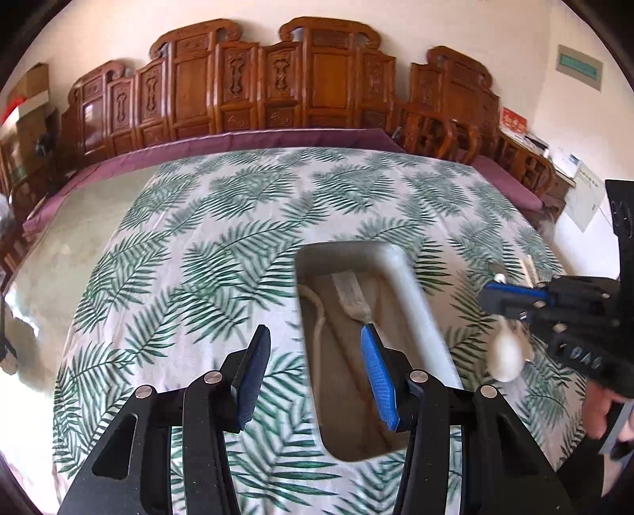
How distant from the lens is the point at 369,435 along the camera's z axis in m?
0.179

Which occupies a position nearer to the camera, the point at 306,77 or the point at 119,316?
the point at 119,316

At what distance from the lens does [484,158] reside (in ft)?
3.608

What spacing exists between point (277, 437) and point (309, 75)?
1.333m

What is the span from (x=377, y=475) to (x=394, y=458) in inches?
0.89

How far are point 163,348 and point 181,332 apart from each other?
29mm

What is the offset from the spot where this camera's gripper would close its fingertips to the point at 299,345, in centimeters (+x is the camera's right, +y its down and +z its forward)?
(-1.7, 4.2, 10.8)

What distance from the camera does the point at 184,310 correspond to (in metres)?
0.252

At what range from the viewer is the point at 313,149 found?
22.68 inches

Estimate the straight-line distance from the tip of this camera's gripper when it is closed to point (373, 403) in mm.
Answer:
127

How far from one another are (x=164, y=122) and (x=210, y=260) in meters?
1.187

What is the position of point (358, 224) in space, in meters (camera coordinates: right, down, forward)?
(0.065, -0.072, 0.374)

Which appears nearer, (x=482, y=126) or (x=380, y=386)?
(x=380, y=386)

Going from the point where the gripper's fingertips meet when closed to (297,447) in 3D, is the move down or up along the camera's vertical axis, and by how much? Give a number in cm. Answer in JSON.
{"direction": "down", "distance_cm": 11.8}

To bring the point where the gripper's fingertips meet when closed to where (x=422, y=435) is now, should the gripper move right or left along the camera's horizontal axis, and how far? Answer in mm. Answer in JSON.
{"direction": "right", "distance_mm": 30}

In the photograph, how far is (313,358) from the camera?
222 mm

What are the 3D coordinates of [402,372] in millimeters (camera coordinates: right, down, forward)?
(33, 40, 85)

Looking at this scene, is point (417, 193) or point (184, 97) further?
point (184, 97)

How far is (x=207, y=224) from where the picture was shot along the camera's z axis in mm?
356

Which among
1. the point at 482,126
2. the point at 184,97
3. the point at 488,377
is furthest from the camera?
the point at 482,126

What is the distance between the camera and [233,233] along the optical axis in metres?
0.344

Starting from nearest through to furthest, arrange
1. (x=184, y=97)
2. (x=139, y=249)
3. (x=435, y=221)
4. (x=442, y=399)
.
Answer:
(x=442, y=399) < (x=139, y=249) < (x=435, y=221) < (x=184, y=97)

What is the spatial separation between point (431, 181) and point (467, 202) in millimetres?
104

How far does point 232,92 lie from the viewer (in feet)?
3.004

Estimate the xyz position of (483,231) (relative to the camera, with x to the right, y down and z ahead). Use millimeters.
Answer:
(333, -75, 401)

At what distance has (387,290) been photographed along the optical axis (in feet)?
0.933

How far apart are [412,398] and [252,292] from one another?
0.762 ft
